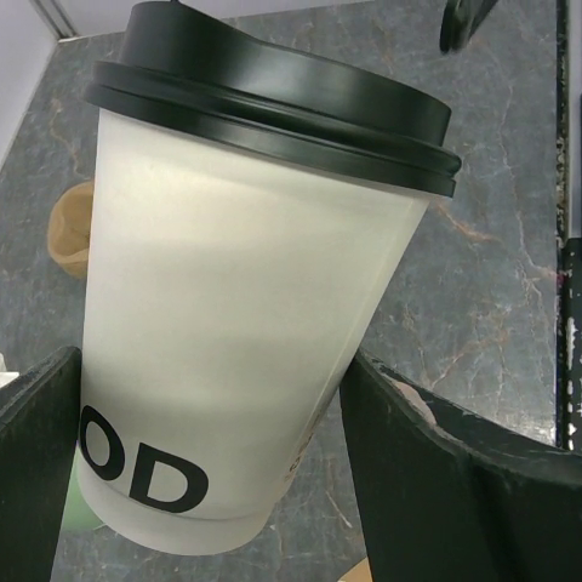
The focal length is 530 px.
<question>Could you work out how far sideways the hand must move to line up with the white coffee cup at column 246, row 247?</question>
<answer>Right 0.7 cm.</answer>
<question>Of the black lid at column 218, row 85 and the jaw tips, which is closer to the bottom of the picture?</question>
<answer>The jaw tips.</answer>
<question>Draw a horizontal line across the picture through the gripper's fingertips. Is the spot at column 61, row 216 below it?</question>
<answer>No.</answer>
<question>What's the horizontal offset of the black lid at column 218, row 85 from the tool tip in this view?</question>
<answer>Right 0.2 cm.</answer>
